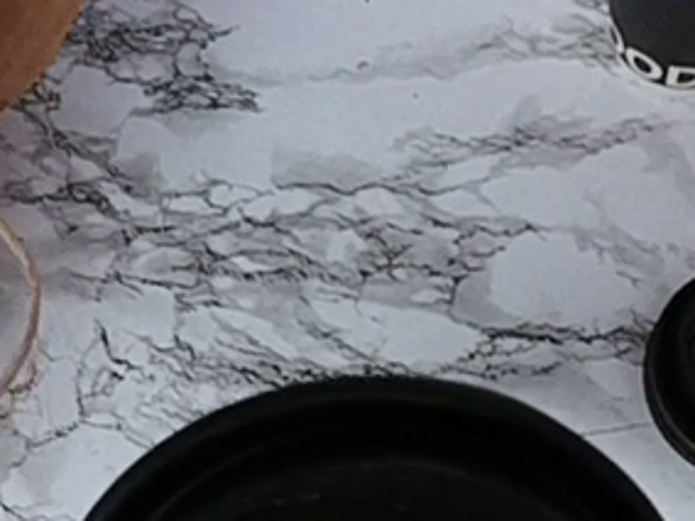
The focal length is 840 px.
Q: How far apart are pixel <52, 343> and pixel <294, 282> in real space, point to point in cm?
A: about 12.5 cm
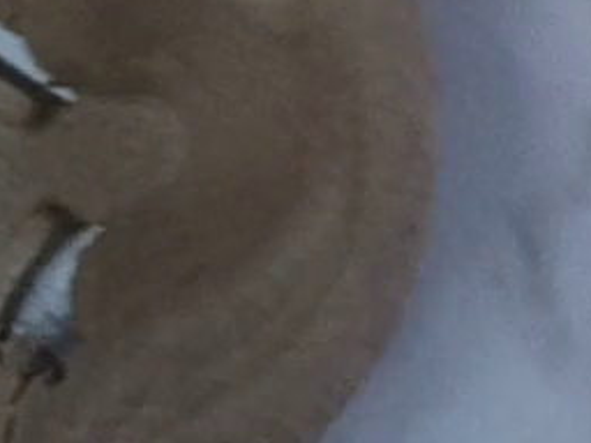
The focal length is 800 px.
Q: How far apart are pixel <555, 206> and pixel <428, 386> in real space, point to point in cm?
A: about 3.1 cm
